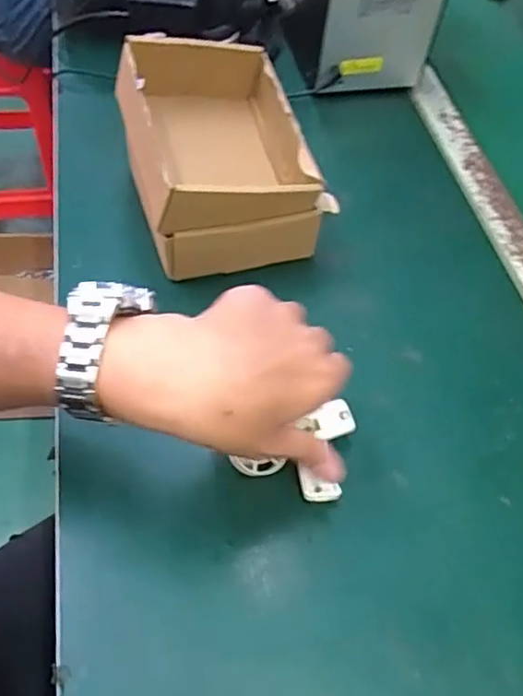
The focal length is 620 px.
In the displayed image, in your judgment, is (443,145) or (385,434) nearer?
(385,434)

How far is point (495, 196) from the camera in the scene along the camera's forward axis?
64.9cm

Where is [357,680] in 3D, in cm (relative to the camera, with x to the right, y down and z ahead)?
(5.7, 19.8, 36.4)

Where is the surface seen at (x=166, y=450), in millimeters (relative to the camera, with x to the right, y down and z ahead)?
(-67, 72, 428)

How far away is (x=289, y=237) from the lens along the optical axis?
536 mm

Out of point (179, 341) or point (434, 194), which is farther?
point (434, 194)

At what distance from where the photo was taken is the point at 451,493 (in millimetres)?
438

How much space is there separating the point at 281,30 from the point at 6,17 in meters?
0.580

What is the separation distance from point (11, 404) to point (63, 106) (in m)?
0.468

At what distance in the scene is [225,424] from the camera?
32.0cm

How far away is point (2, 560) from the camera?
1.749 feet

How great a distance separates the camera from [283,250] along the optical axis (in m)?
0.546

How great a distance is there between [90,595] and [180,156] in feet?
1.197

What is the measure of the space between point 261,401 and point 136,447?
134mm

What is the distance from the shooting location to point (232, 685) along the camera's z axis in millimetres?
357

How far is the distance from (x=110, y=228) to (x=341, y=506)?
1.484 ft

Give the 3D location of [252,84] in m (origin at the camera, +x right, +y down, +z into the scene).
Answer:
(-0.009, -0.239, 0.581)

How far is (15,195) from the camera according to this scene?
141.0 cm

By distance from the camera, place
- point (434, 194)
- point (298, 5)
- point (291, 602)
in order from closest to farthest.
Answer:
point (291, 602), point (434, 194), point (298, 5)

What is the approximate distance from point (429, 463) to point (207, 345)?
0.718 feet

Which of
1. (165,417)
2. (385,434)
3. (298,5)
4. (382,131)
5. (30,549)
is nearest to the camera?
(165,417)

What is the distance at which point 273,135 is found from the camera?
55.4cm
